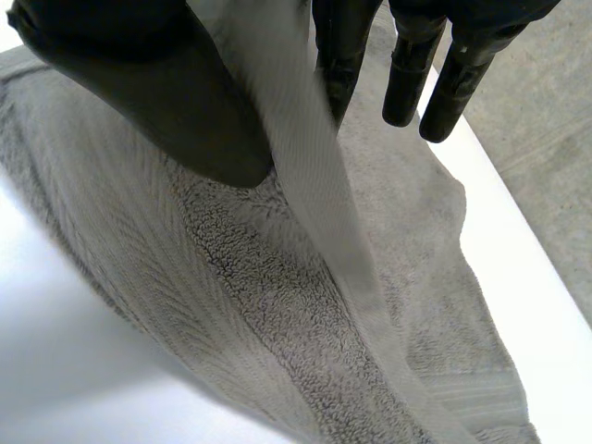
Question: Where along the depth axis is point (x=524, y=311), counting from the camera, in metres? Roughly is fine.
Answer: approx. 0.48 m

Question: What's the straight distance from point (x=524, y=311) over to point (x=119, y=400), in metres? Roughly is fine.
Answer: approx. 0.49 m

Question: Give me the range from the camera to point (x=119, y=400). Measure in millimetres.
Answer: approx. 238 mm

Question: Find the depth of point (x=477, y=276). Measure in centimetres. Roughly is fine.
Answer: approx. 47 cm

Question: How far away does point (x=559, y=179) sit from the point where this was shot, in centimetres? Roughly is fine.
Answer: approx. 60 cm

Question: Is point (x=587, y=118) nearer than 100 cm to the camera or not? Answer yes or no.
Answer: yes

